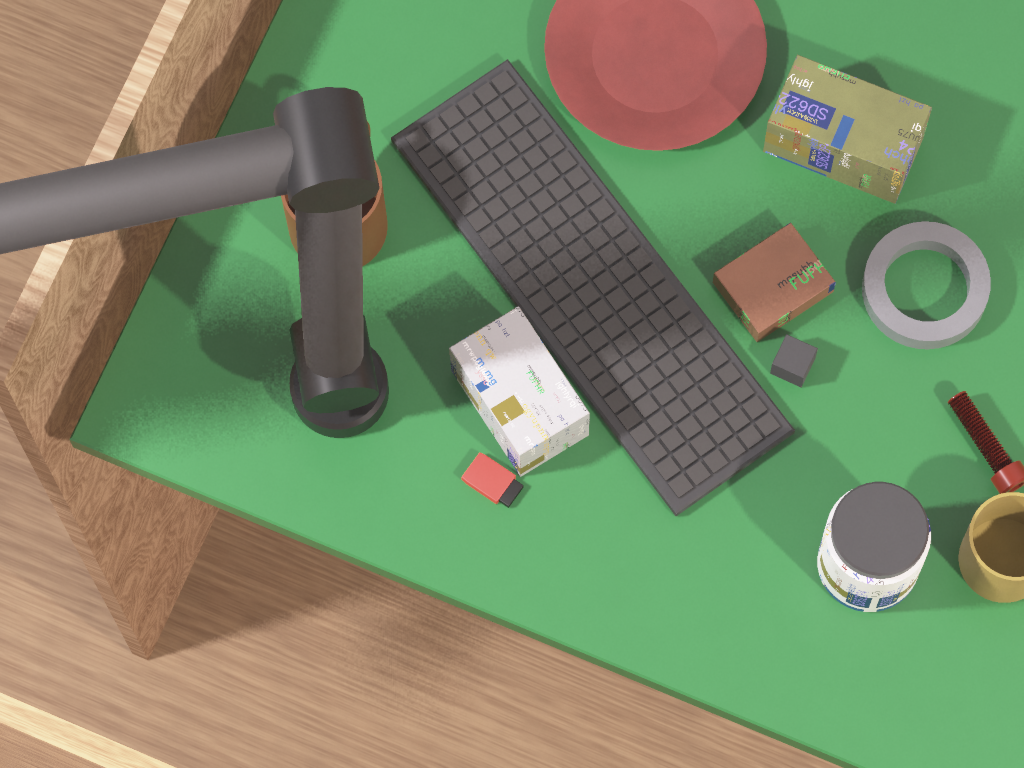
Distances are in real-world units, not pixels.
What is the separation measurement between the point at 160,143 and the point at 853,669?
0.773 metres

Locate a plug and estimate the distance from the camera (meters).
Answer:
[492,480], 3.061 meters

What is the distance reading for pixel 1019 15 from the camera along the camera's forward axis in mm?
3194

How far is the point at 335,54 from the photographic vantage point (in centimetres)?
319.1

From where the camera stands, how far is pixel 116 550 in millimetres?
3595

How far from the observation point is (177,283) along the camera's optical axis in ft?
10.264

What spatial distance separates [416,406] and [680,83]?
38.7 cm

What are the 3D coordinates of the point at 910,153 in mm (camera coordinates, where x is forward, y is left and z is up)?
(3076, -351, 203)

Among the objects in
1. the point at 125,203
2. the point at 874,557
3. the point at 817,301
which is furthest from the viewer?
the point at 817,301

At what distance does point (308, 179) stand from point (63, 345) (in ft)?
2.097

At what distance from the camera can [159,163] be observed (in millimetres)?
2518

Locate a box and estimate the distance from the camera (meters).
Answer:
[846,129], 3.083 meters

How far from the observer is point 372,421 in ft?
10.079

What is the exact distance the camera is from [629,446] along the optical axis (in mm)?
3064

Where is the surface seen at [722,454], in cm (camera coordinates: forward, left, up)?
(306.1, -18.5, -6.2)

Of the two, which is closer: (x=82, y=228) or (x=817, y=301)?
(x=82, y=228)

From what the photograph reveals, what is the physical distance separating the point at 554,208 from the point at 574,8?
19.6 centimetres

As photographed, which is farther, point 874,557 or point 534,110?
point 534,110

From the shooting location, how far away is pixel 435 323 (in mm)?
3114
